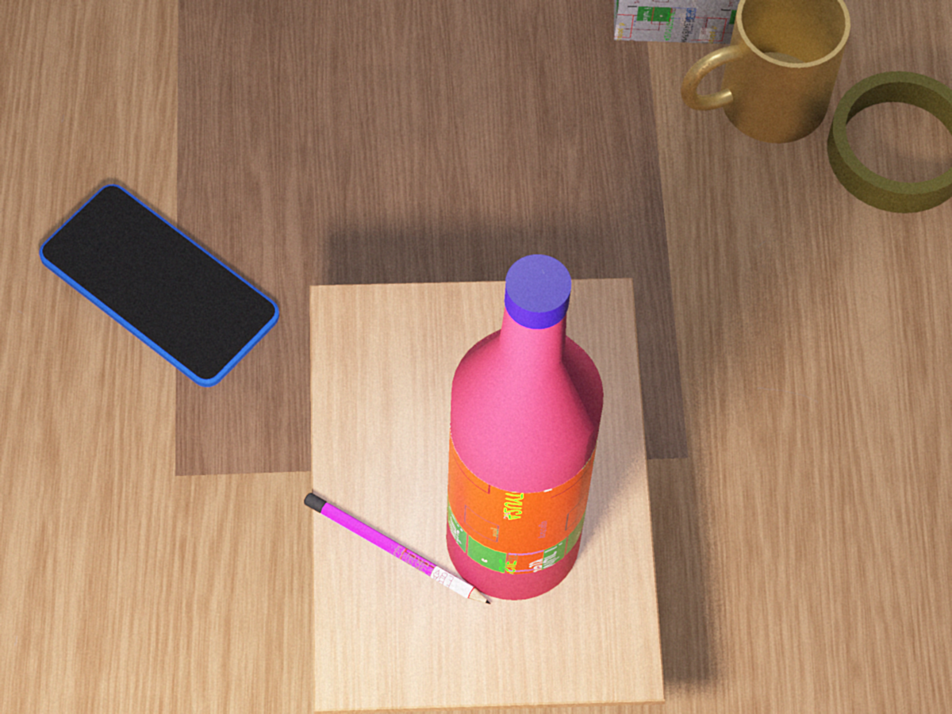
1. camera to the phone at <159, 285> distance pls
(A) 2.4 m
(B) 1.5 m
(B) 1.5 m
2. Please tell me the depth of the pencil at <393, 547> as seen from the camera.
(A) 0.9 m
(B) 1.4 m
(B) 1.4 m
3. need distance the mug at <769, 83> to the pencil at <393, 547>
(A) 0.1 m
(B) 0.2 m
(C) 0.9 m
(D) 0.4 m
(D) 0.4 m
4. Depth to the spot at <582, 534>, please.
(A) 3.0 m
(B) 2.0 m
(C) 1.4 m
(D) 4.5 m
(C) 1.4 m
